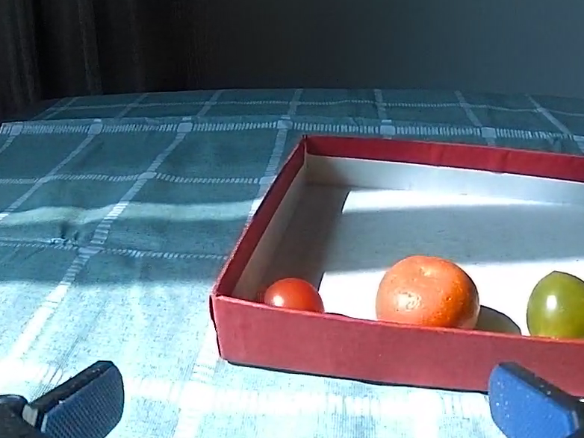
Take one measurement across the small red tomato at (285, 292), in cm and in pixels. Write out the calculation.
True span ≈ 2.3 cm
Opposite edges: (266, 290), (320, 296)
Span in the image = sqrt((320 - 266)^2 + (296 - 290)^2) = 54 px
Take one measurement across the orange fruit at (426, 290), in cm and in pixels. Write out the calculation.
True span ≈ 4.2 cm
Opposite edges: (379, 284), (478, 298)
Span in the image = sqrt((478 - 379)^2 + (298 - 284)^2) = 100 px
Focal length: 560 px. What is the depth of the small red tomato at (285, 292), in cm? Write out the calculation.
Distance = focal length * true span / span in the image = 560 * 2.3 / 54 = 23.9 cm
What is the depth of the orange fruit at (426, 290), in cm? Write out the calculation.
Distance = focal length * true span / span in the image = 560 * 4.2 / 100 = 23.5 cm
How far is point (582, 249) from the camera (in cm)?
30.2
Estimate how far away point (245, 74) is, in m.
1.268
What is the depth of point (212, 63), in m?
1.277
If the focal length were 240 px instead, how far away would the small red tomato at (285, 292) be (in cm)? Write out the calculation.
Distance = focal length * true span / span in the image = 240 * 2.3 / 54 = 10.2 cm
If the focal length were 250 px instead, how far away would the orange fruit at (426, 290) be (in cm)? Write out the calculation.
Distance = focal length * true span / span in the image = 250 * 4.2 / 100 = 10.5 cm
